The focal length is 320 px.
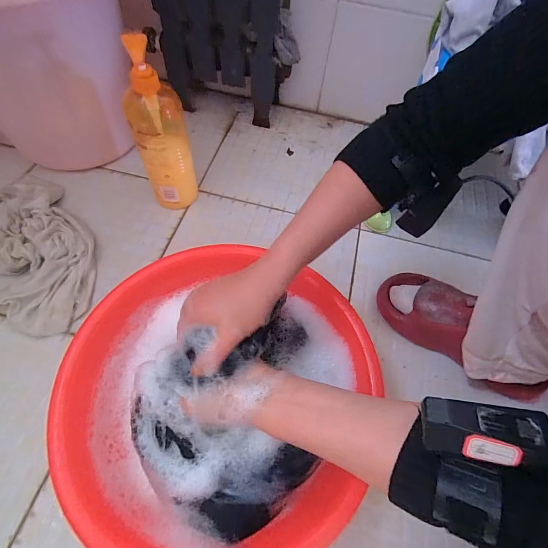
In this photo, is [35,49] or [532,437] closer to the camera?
[532,437]

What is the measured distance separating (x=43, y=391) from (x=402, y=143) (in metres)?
0.520

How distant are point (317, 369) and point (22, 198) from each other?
22.00 inches

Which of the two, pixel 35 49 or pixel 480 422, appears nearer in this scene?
pixel 480 422

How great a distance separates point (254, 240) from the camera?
57.0cm

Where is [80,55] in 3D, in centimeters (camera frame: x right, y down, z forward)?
(-27.6, -31.3, 45.2)

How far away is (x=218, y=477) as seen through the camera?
11.65 inches

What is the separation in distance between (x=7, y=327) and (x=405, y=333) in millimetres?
585

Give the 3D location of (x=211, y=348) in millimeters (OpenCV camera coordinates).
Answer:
(-55, 65, 278)

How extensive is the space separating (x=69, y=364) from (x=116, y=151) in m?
0.439

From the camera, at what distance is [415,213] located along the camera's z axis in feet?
1.065

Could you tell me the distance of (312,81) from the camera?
0.718 meters

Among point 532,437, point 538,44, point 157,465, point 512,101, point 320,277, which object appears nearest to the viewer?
point 532,437

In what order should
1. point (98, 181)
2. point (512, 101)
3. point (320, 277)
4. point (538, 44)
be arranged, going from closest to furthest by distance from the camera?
point (538, 44) → point (512, 101) → point (320, 277) → point (98, 181)

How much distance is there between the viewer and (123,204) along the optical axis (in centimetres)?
57.9

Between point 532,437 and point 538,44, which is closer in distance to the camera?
point 532,437

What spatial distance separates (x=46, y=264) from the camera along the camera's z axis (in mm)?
488

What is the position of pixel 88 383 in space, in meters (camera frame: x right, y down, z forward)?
(-0.205, 0.121, 0.351)

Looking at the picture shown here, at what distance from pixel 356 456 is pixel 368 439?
0.016 metres

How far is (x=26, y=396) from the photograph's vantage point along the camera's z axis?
414mm

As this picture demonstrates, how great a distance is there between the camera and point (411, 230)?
32.8 centimetres

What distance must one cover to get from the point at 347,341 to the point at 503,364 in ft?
0.657

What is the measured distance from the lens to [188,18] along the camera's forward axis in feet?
2.007
